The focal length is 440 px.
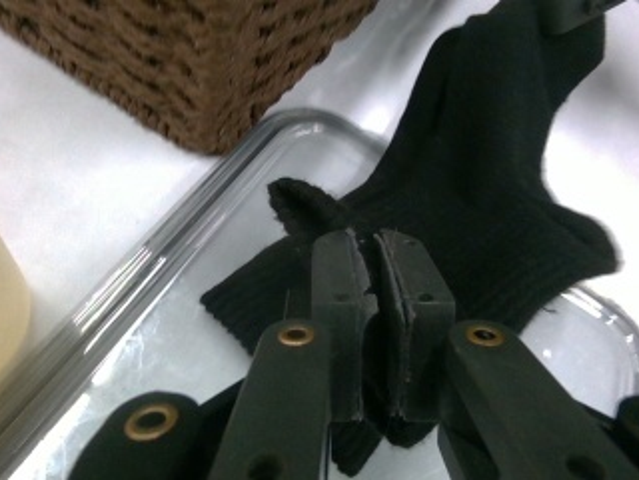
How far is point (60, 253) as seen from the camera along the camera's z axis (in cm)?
14.0

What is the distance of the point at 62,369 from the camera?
0.125 m

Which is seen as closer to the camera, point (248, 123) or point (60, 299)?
point (60, 299)

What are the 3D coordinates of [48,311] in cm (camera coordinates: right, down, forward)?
(-8.2, 2.2, 13.2)

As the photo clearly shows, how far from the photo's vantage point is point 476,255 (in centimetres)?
15.4

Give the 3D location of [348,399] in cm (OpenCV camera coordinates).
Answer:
(0.5, 2.8, 7.7)

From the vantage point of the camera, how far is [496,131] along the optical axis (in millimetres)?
181

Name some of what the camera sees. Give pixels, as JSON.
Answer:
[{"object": "ribbed cuff", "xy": [298, 271]}]

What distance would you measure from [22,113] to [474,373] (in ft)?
0.573

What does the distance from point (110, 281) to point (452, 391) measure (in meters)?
0.113

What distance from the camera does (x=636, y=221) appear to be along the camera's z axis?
235 millimetres

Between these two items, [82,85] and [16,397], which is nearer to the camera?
[16,397]

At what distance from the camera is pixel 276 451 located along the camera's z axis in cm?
5.1

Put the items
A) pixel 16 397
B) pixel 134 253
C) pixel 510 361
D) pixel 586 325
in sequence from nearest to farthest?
1. pixel 510 361
2. pixel 16 397
3. pixel 134 253
4. pixel 586 325

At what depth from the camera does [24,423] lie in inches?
4.62

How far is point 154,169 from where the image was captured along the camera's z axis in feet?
0.537

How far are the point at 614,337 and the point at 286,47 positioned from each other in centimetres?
18.9

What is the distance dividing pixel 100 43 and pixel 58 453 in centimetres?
12.8
